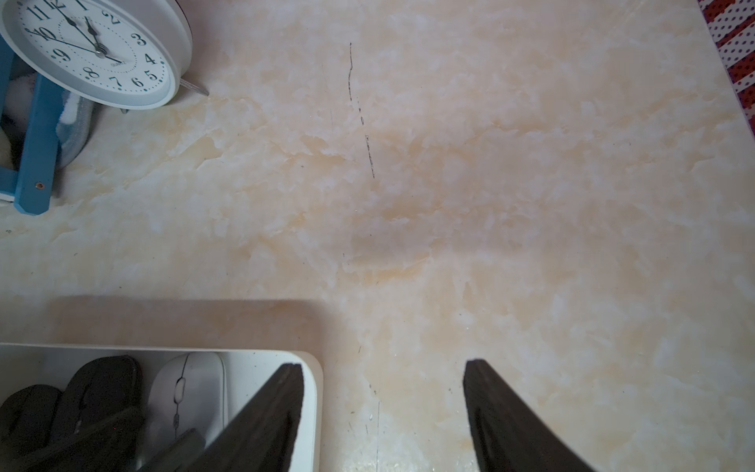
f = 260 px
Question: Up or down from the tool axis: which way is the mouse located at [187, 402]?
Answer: down

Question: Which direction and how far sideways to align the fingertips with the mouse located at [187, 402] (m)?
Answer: left 0.143 m

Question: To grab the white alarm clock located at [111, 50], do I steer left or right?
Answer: left

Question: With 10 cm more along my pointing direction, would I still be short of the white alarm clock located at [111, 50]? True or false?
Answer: true

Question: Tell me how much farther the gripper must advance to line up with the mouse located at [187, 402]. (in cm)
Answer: around 5.9 cm

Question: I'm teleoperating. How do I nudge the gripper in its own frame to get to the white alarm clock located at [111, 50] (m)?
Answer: left 0.225 m, up 0.117 m, forward 0.195 m

